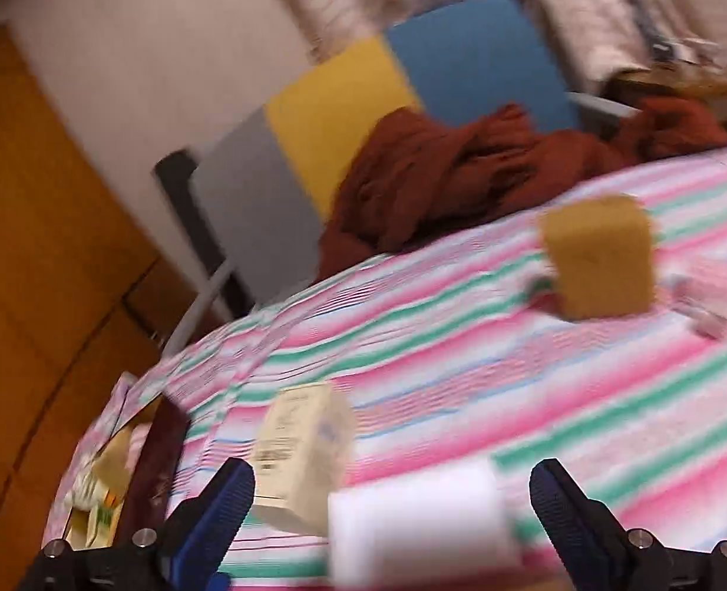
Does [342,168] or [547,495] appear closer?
[547,495]

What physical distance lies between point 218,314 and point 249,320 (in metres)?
1.264

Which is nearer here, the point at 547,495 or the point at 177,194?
the point at 547,495

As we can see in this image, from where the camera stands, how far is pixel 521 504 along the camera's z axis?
152mm

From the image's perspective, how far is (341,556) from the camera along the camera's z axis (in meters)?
0.156

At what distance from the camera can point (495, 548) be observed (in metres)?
0.125

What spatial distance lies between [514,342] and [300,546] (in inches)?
8.19

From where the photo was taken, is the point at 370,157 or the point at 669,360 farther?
the point at 370,157

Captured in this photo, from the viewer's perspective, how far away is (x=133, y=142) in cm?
122.2

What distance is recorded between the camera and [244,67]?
1.049 meters

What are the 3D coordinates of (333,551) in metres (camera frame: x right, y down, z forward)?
(-0.019, 0.138, 0.162)

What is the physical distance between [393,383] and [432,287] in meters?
0.117

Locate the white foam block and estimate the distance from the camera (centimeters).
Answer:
[423, 527], 15.1 centimeters

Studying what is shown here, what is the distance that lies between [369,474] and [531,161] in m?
0.358

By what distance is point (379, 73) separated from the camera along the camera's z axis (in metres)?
0.823

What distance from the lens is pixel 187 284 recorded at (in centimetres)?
157.6

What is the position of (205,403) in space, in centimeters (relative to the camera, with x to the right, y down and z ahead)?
(-20.8, 13.2, 42.4)

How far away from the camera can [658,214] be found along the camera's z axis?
0.260 meters
